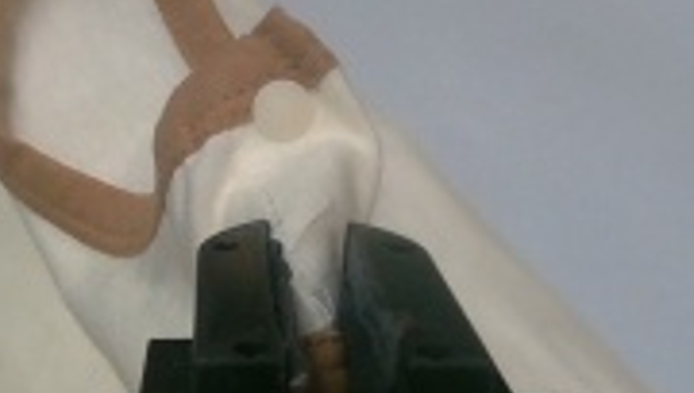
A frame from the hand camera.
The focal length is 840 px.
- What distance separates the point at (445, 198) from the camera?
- It's 10.7 in away.
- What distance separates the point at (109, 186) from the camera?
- It's 5.5 in away.
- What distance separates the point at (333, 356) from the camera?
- It's 3.7 in away.
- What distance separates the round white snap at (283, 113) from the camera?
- It's 4.6 in away.
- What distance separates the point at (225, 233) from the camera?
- It's 4.0 in away.
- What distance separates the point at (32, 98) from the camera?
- It's 6.3 in away.
